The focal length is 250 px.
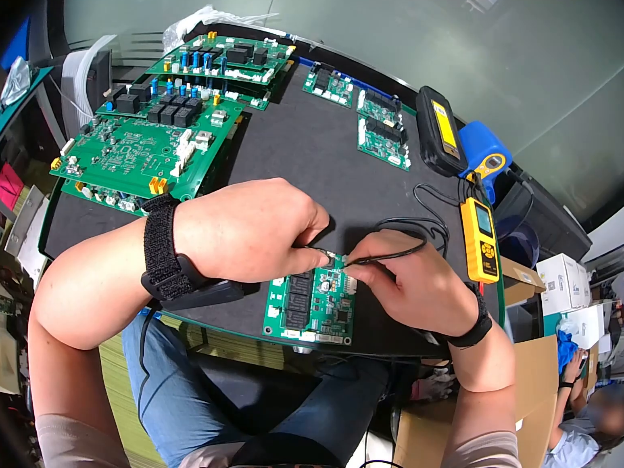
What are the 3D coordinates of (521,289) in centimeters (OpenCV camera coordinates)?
(78.3, 20.7, 66.6)

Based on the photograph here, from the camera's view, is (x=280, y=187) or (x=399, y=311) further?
(x=399, y=311)

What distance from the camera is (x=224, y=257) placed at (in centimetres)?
13.9

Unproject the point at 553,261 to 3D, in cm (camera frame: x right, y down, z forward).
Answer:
(83.2, 9.2, 54.5)

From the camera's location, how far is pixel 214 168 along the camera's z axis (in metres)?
0.254

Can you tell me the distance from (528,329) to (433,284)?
113.3 centimetres

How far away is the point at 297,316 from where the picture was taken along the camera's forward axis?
20.9 centimetres

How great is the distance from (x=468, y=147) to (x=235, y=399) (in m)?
0.794

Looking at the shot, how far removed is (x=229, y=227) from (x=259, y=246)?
0.023m

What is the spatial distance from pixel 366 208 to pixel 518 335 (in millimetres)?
1035

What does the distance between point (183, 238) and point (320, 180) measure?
0.203 meters

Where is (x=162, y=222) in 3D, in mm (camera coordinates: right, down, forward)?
(-88, -7, 126)

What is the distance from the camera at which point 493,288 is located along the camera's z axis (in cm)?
34.4

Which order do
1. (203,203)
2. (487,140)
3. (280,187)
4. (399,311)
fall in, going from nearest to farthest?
(203,203), (280,187), (399,311), (487,140)

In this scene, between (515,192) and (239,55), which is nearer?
(239,55)

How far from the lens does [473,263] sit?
0.322 metres

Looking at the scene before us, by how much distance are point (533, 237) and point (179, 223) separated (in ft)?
2.991

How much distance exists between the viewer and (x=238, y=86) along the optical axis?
0.304m

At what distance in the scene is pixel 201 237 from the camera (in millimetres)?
130

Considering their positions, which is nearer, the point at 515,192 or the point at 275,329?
the point at 275,329

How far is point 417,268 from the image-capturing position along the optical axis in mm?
182

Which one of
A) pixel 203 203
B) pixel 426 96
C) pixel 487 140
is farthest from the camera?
pixel 426 96

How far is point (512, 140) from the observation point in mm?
901
